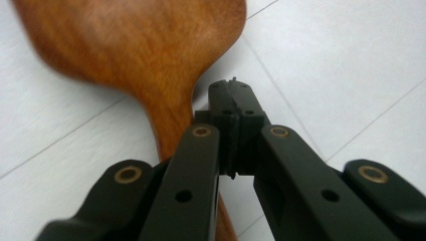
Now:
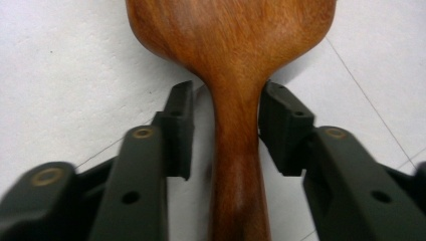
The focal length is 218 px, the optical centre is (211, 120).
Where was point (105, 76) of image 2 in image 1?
[13, 86]
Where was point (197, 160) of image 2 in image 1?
hidden
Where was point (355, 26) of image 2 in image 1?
[277, 36]
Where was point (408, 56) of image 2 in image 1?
[325, 66]
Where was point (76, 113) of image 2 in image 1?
out of view
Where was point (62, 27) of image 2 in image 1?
out of view
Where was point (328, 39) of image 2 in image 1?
[252, 48]
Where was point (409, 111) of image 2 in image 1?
[326, 117]
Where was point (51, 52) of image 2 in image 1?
out of view
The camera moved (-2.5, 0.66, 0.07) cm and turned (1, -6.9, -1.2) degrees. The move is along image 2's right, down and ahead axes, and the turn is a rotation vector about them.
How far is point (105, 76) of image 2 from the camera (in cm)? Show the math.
In image 1: (13, 86)
Lens distortion: small
With the camera's turn undone = (13, 86) rotated by (-1, 6.9, 1.2) degrees = (57, 89)
Shift in x = 57 - 105 = -48 px
Pixels from centre = 57 - 211 = -154 px
Depth = (focal length * move right - pixels from centre * move ahead) / shift = (218 * (-2.5) - (-154) * 0.07) / (-48) = (-545 - (-10.78)) / (-48) = -534.22 / (-48) = 11.1 cm
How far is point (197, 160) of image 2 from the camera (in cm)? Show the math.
In image 1: hidden, so can't triangulate
Depth by eye ~ 10.9 cm
